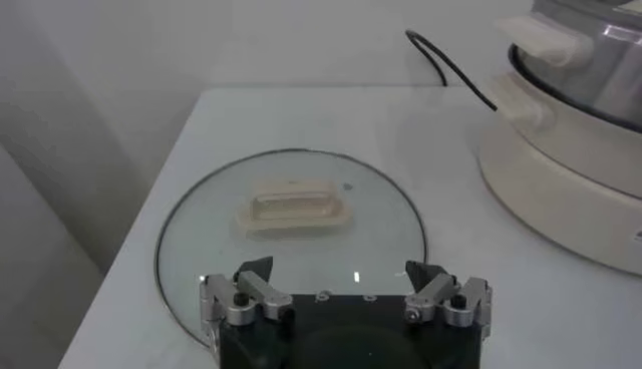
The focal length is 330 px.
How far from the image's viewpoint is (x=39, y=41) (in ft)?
1.601

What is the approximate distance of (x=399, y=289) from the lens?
29.6 cm

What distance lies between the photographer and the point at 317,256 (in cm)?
31.9

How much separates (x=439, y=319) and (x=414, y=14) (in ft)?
1.689

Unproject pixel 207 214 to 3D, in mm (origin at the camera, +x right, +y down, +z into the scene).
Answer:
(-121, 26, 352)

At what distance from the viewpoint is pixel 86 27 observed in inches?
19.10

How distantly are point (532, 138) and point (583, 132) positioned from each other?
0.045 meters

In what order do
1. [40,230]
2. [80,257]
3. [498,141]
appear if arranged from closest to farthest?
[498,141], [40,230], [80,257]

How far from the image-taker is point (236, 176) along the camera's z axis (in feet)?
1.307

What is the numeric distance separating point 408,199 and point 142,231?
0.946 feet

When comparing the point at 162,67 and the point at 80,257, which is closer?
the point at 162,67

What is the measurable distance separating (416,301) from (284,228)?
0.207 metres

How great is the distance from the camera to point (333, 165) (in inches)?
16.56

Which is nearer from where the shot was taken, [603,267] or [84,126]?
[603,267]

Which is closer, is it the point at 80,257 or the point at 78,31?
the point at 78,31

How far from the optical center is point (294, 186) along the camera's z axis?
314 millimetres

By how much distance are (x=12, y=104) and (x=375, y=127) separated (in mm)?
589

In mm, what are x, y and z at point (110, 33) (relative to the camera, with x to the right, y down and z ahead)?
(-317, -235, 494)

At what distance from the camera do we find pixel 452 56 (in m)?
0.574

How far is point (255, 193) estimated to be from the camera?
31.4cm

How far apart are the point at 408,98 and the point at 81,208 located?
68.9 centimetres

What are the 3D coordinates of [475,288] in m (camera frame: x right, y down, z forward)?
(0.078, 0.049, 0.165)

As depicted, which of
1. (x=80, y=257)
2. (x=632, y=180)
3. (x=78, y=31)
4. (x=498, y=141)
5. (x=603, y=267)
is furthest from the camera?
(x=80, y=257)
